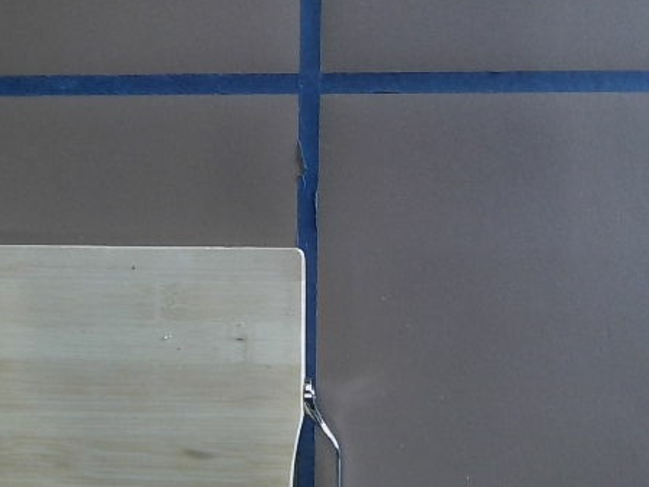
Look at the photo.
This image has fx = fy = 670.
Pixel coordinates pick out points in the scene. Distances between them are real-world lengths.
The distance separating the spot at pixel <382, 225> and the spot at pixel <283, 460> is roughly 5 inches.
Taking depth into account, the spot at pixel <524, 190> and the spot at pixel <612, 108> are 2 inches apart.
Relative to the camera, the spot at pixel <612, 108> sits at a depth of 13 inches.
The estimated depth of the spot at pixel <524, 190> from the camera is 13 inches.
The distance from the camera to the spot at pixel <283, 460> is 12 inches.
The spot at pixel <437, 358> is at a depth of 13 inches.
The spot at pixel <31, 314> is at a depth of 13 inches.
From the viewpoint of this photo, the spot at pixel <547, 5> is 13 inches away.
